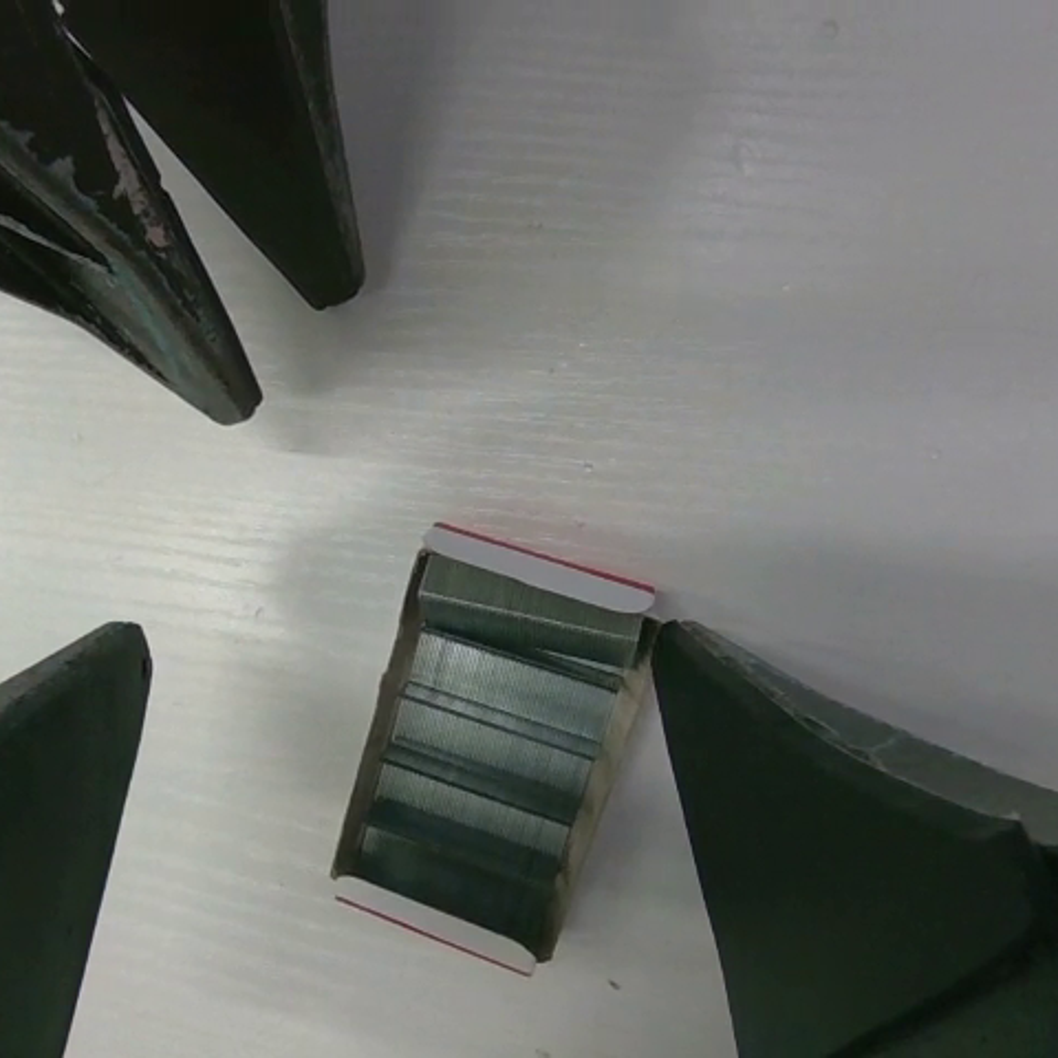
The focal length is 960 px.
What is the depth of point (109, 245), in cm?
11.4
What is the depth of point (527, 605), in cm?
15.8
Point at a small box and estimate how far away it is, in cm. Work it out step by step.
Pixel: (512, 684)
Edge pixels: (436, 937), (551, 557)
Apparent size = √((551 - 436)² + (937 - 557)²) = 397 px
Real size ≈ 7.3 cm
Distance from the camera = focal length × real size / apparent size = 960 × 7.3 / 397 = 17.7 cm
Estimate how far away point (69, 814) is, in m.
0.12
